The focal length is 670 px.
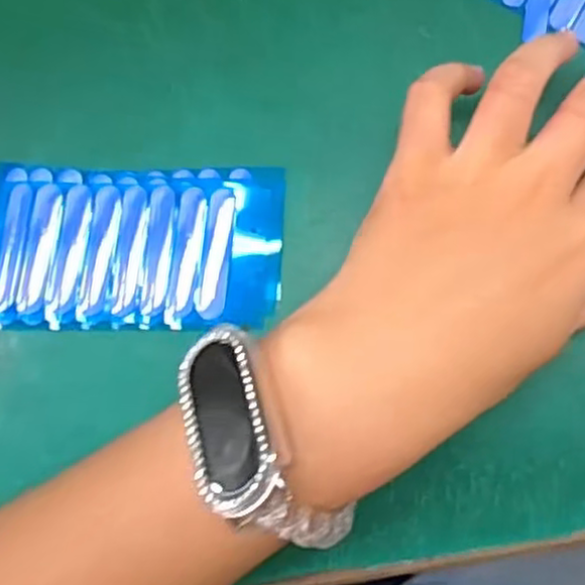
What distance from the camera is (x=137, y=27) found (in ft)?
1.00

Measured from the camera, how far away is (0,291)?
0.979 ft

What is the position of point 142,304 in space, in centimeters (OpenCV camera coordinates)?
(-5.6, 0.1, 28.8)

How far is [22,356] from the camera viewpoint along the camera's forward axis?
0.30m

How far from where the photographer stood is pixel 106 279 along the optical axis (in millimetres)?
292

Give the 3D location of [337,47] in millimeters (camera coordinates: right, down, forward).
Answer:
(19, -108, 282)

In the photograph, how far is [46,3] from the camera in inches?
12.52

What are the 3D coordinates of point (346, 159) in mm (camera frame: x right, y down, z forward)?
(23, -56, 274)

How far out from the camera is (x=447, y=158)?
0.22m

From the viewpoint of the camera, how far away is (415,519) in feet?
0.86

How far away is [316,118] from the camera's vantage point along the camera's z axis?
28.1 centimetres

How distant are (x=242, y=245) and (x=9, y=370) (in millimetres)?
102

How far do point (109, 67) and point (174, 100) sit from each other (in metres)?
0.04

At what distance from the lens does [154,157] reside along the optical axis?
29.5 cm

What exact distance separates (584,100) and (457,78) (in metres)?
0.04

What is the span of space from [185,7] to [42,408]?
0.17 metres
